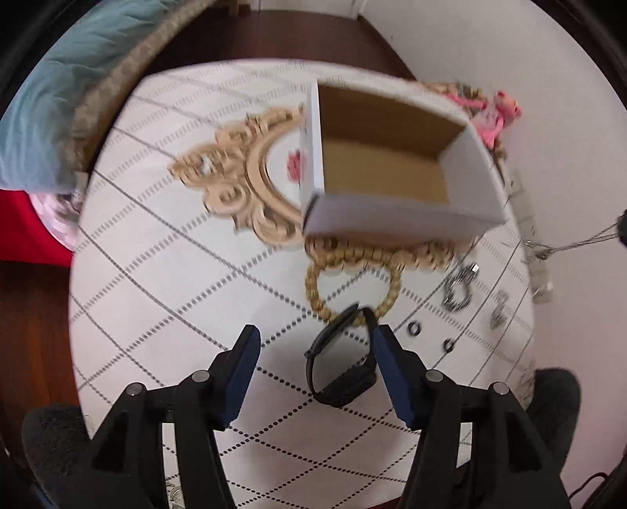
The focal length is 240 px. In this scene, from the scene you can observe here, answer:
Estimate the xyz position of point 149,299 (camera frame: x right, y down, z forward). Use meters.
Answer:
(-0.136, 0.027, 0.163)

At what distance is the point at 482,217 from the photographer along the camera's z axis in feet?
0.540

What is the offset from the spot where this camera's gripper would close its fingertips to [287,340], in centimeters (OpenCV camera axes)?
(-2.2, 2.2, 4.9)

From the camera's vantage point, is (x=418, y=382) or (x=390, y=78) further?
(x=390, y=78)

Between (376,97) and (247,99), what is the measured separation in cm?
15.2

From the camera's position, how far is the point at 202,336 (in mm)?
166

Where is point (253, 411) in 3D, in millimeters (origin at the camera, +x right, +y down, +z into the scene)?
(-49, 114, 160)

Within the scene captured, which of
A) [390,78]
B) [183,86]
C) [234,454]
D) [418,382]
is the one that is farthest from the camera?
[390,78]

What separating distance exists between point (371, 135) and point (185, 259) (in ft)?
0.741

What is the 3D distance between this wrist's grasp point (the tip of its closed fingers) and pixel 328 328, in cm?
5.8

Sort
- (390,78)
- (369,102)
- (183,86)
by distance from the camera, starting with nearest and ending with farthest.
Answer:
(369,102)
(183,86)
(390,78)

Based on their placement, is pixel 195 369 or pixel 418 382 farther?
pixel 195 369

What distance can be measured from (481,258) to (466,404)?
0.781 feet

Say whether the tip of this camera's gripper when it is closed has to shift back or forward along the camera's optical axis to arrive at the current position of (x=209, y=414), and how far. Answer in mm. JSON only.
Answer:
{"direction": "back", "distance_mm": 70}

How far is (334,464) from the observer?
0.520 feet

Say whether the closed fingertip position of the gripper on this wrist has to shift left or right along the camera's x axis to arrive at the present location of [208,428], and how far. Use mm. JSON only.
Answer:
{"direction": "left", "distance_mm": 31}

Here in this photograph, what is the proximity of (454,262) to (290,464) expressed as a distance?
0.254 m

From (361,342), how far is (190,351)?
13.8cm

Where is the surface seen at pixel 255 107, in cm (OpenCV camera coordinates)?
(-7.0, -18.4, 22.9)

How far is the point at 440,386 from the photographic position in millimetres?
68

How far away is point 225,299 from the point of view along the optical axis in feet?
0.581

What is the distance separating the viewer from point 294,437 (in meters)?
0.160

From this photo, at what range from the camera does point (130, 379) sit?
0.141 meters

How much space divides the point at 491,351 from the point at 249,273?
0.911 ft

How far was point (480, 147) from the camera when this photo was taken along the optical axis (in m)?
0.187

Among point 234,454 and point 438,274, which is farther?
point 438,274

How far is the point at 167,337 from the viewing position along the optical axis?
0.160 meters
